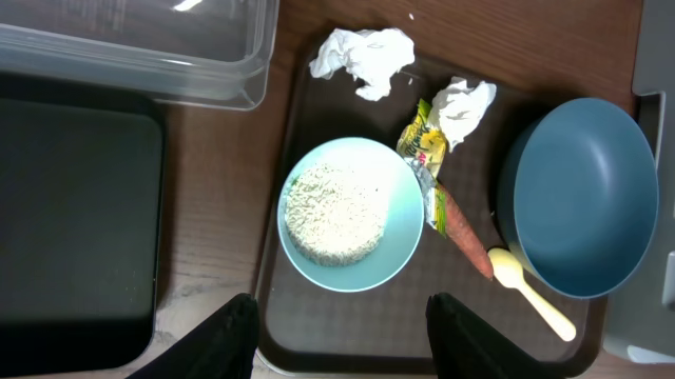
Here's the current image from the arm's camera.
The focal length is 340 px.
<question>Compare the yellow spoon at <507, 266> and the bowl at <360, 277>: which is nearer the fingertips?</question>
<answer>bowl</answer>
